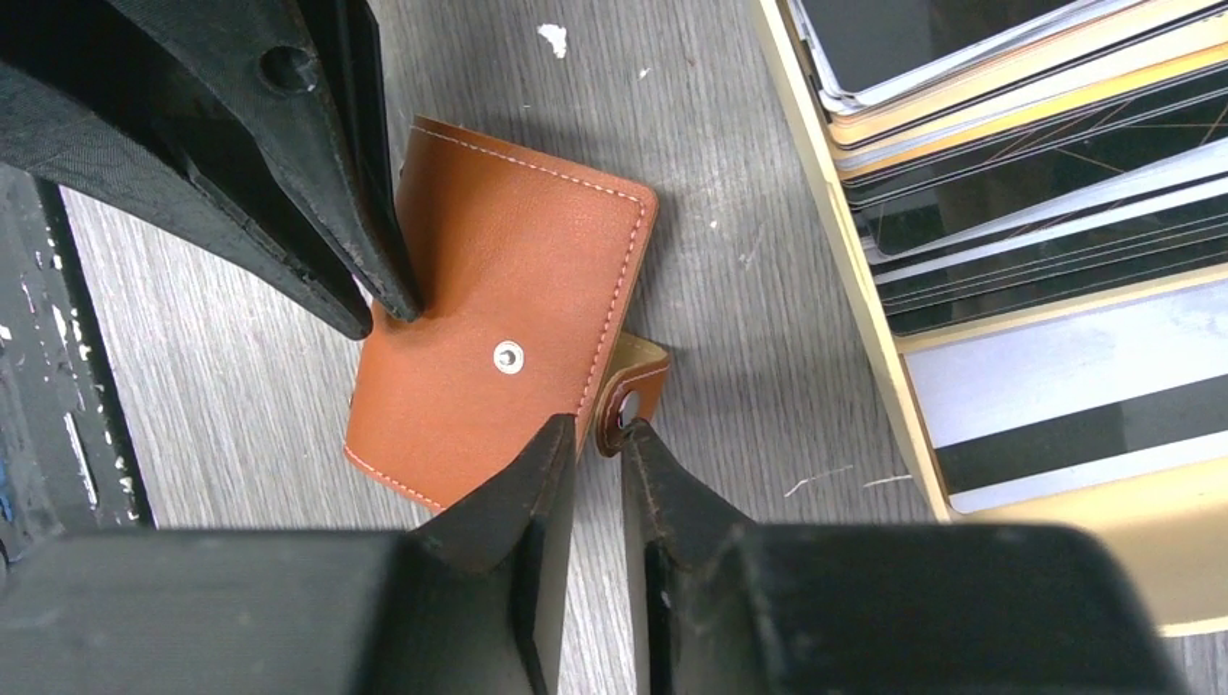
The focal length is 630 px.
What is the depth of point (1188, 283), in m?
0.132
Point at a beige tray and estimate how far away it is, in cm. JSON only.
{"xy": [1157, 514], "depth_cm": 14.7}
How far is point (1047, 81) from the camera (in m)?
0.122
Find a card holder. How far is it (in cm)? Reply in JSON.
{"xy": [526, 228], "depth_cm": 15.9}
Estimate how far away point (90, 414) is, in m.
0.237
